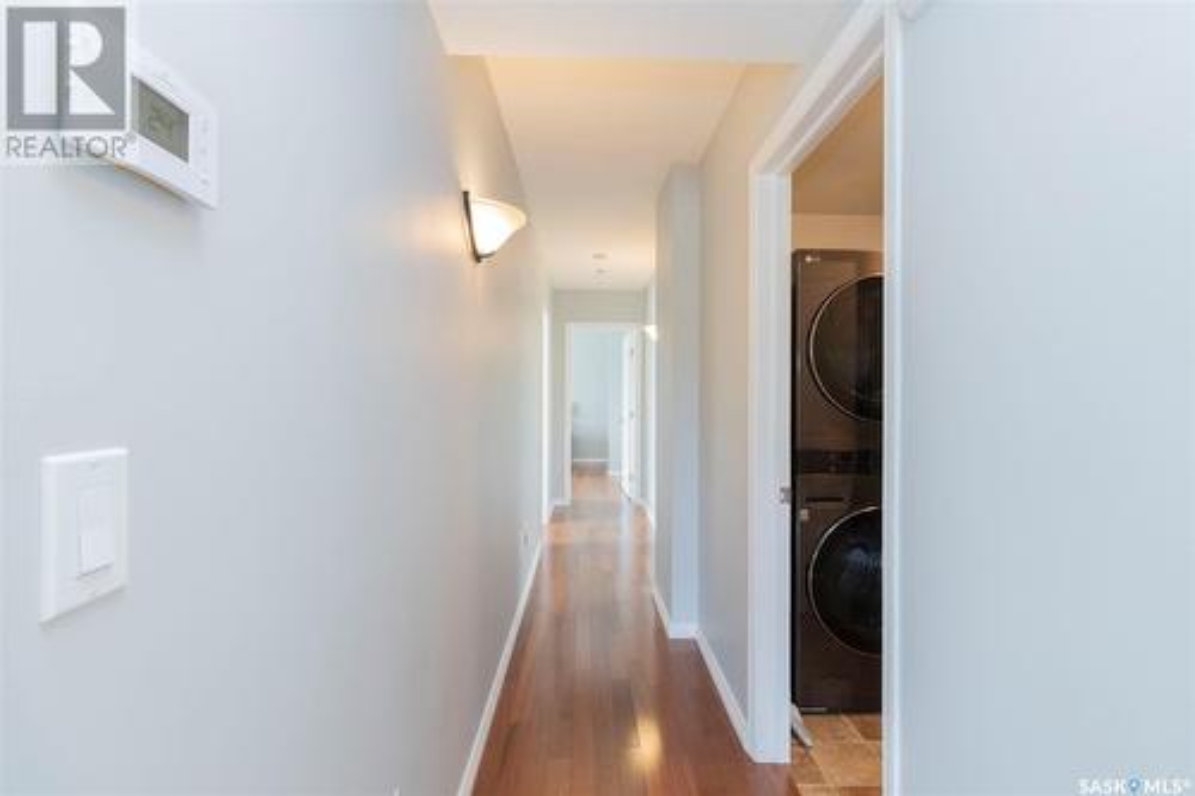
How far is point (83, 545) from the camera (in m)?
0.497
